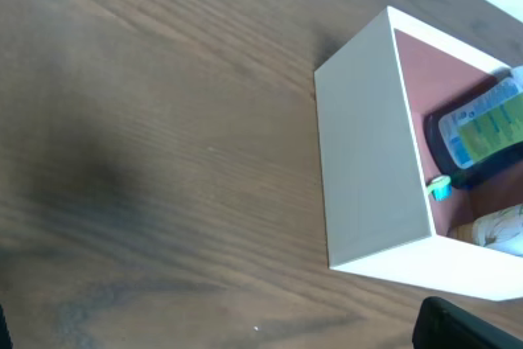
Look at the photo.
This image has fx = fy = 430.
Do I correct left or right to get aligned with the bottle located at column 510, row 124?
Right.
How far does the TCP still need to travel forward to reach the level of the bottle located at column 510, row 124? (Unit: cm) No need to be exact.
27 centimetres.
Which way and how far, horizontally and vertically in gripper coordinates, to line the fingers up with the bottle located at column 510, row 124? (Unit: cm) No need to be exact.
Right 26 centimetres, down 5 centimetres.
